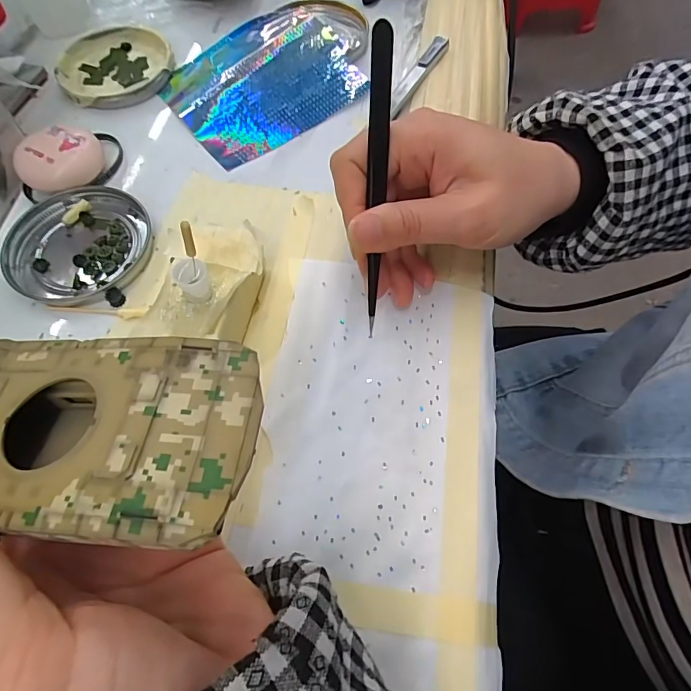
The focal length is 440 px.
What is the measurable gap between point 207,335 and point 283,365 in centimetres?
4.4

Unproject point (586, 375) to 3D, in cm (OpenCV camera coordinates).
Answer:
(19.2, 2.4, 35.1)

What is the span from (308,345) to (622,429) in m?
0.184

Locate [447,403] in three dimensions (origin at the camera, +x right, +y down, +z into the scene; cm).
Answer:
(4.9, 2.8, 21.1)

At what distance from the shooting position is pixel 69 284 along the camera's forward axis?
0.804 feet

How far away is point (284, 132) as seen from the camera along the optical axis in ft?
0.974

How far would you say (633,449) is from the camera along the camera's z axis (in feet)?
0.771

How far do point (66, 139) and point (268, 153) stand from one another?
119mm

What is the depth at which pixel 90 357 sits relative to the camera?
119 mm

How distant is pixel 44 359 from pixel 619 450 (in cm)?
27.3

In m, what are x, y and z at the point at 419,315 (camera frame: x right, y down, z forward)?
(0.039, -0.016, 0.233)

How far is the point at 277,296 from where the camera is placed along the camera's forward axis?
0.787 feet

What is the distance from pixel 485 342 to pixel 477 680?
143 mm

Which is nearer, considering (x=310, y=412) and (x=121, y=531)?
(x=121, y=531)

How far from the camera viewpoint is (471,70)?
316 millimetres

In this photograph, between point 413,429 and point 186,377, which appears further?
point 413,429

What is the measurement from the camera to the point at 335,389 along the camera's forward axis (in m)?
0.216

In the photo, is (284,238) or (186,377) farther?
(284,238)

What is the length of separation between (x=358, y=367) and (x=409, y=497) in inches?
2.59

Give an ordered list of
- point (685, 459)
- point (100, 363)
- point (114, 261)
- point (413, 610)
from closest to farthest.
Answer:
point (100, 363), point (413, 610), point (685, 459), point (114, 261)

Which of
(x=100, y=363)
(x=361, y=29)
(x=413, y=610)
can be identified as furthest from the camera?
(x=361, y=29)

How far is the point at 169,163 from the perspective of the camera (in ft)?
0.934

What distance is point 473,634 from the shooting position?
0.172 m
